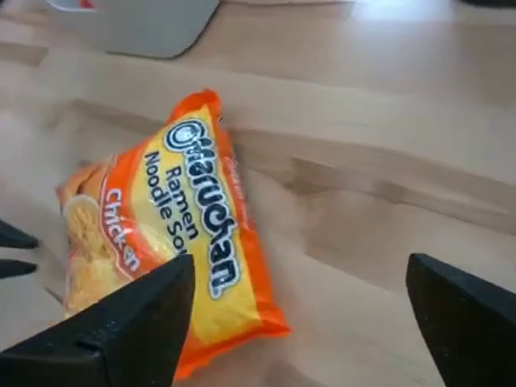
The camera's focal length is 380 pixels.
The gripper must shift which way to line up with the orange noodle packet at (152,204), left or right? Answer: Left
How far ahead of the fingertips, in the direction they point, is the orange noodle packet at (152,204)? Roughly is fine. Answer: 8 centimeters
